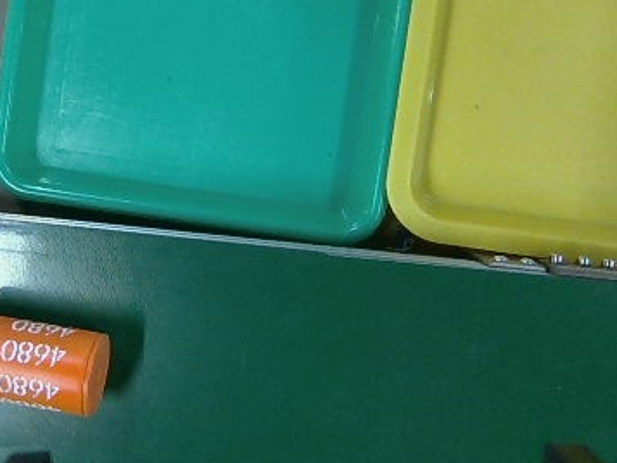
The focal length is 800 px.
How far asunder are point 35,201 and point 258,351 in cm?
17.6

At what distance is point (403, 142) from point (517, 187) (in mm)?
86

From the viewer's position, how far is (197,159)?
1.710 ft

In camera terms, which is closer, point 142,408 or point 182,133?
point 142,408

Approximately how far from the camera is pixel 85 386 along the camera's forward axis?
43.6 cm

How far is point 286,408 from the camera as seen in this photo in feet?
1.536

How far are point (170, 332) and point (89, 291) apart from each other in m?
0.053

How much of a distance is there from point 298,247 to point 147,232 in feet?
0.284

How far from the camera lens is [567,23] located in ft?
1.700

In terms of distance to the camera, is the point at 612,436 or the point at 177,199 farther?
the point at 177,199

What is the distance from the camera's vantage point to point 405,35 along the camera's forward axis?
49.5 cm

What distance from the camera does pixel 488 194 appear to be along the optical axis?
0.528 meters

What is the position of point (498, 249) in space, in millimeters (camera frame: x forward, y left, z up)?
(500, -114, -10)

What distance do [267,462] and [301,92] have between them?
0.748 feet

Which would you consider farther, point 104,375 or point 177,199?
point 177,199

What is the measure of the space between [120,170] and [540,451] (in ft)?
0.998

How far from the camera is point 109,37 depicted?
1.675 ft

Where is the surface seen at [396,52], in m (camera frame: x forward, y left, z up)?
(0.497, -0.054, 0.111)

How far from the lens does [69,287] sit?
459 mm

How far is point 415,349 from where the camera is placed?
0.466m

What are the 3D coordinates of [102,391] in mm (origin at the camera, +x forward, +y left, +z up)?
(460, 118, -92)
